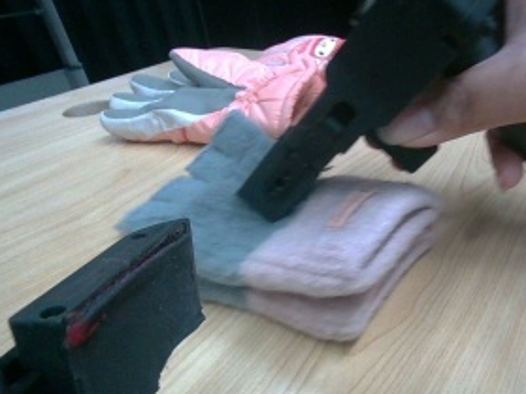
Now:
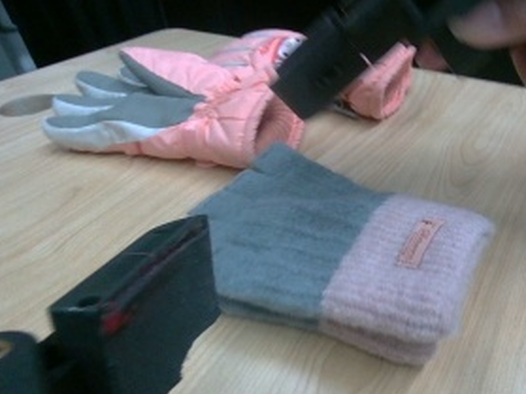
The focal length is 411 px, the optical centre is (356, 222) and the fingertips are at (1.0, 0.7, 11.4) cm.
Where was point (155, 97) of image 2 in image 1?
[200, 89]
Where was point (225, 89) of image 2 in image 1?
[264, 81]
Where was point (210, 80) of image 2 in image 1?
[250, 73]
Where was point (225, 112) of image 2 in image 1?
[263, 95]
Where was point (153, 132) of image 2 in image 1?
[197, 118]
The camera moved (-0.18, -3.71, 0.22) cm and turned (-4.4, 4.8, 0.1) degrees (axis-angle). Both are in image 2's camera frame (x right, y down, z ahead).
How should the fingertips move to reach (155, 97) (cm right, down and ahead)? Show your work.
In image 1: (200, 89)
Lens distortion: small
With the camera's turn undone = (200, 89) rotated by (4.4, -4.8, -0.1) degrees = (154, 48)
Parallax in y = 48 - 97 = -49 px
Pixels from centre = 48 - 222 = -174 px
Depth = (focal length × move down - pixels from centre × move ahead) / parallax = (411 × (-3.71) - (-174) × 0.22) / (-49) = (-1524.81 - (-38.28)) / (-49) = -1486.53 / (-49) = 30.3 cm
Right of the camera ≈ -14.9 cm
Down from the camera ≈ -9.3 cm
Offset = (right, down, depth) - fingertips = (-14.9, -9.3, 30.3) - (1.0, 0.7, 11.4) = (-15.9, -10.0, 18.9) cm
Between the fingers? no
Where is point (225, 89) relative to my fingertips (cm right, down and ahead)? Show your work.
In image 1: (264, 81)
Lens distortion: small
With the camera's turn undone = (264, 81) rotated by (4.4, -4.8, -0.1) degrees = (223, 41)
Parallax in y = 41 - 89 = -48 px
Pixels from centre = 41 - 222 = -181 px
Depth = (focal length × move down - pixels from centre × move ahead) / parallax = (411 × (-3.71) - (-181) × 0.22) / (-48) = (-1524.81 - (-39.82)) / (-48) = -1484.99 / (-48) = 30.9 cm
Right of the camera ≈ -9.9 cm
Down from the camera ≈ -10.1 cm
Offset = (right, down, depth) - fingertips = (-9.9, -10.1, 30.9) - (1.0, 0.7, 11.4) = (-10.9, -10.8, 19.5) cm
Between the fingers? no
